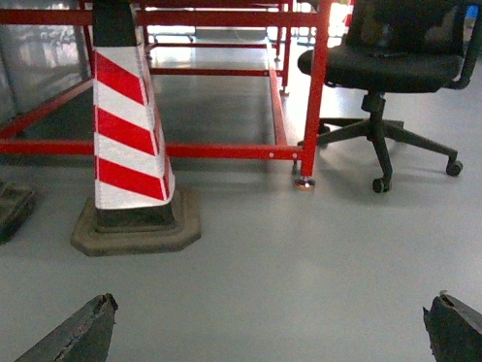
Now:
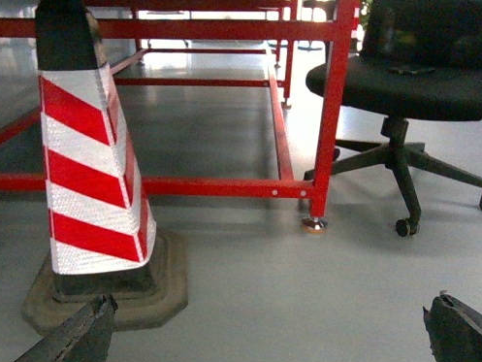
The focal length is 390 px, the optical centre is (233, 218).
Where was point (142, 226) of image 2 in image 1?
[165, 173]
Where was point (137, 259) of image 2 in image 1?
[162, 198]
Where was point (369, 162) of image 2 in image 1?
[352, 134]
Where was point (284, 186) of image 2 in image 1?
[279, 150]
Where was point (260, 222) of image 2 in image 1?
[259, 182]
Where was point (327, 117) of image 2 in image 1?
[313, 92]
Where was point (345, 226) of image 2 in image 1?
[331, 186]
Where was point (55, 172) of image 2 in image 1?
[102, 125]
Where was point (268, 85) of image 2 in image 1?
[267, 75]
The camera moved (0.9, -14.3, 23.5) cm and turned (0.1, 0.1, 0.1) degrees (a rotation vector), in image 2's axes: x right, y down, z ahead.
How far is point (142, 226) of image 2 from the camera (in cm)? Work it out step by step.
In image 1: (165, 173)
Lens distortion: small
Without the rotation = (165, 173) rotated by (-0.1, -0.1, -0.1) degrees = (164, 174)
Disparity in y = 174 - 226 = -52 px
Pixels from centre = 174 - 218 = -44 px
Depth = (focal length · move down - pixels from centre · move ahead) / disparity = (390 · (-14.3) - (-44) · 23.5) / (-52) = (-5577 - (-1034)) / (-52) = -4543 / (-52) = 87.4 cm
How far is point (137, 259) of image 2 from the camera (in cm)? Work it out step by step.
In image 1: (162, 198)
Lens distortion: small
Without the rotation = (162, 198) rotated by (-0.1, -0.1, -0.1) degrees = (161, 199)
Disparity in y = 199 - 259 = -60 px
Pixels from centre = 199 - 218 = -19 px
Depth = (focal length · move down - pixels from centre · move ahead) / disparity = (390 · (-14.3) - (-19) · 23.5) / (-60) = (-5577 - (-446.5)) / (-60) = -5130.5 / (-60) = 85.5 cm
